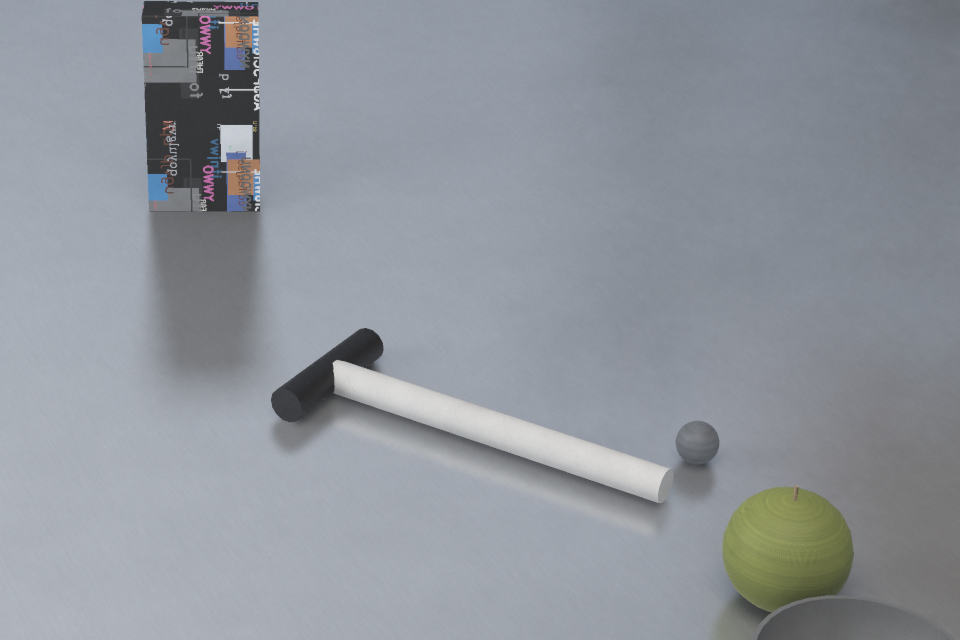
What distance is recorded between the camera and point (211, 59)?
5.404 ft

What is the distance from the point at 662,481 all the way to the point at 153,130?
23.52 inches

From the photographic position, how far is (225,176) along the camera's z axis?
169.9 cm

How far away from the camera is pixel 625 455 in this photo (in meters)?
1.341

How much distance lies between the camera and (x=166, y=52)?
64.58 inches

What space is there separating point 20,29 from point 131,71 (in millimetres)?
174

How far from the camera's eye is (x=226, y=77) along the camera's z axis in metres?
1.656

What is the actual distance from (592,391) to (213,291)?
0.330 metres

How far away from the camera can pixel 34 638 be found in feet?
3.859

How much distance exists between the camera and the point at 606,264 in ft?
5.438

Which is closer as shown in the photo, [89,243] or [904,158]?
[89,243]

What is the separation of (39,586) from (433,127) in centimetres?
80.3

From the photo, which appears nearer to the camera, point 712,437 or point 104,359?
point 712,437

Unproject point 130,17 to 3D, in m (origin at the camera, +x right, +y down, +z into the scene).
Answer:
(-0.382, -0.331, 2.142)

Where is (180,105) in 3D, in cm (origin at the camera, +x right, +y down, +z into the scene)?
(-25.5, -18.2, 166.4)

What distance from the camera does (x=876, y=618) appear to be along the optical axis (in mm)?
1179

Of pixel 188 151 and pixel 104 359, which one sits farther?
pixel 188 151
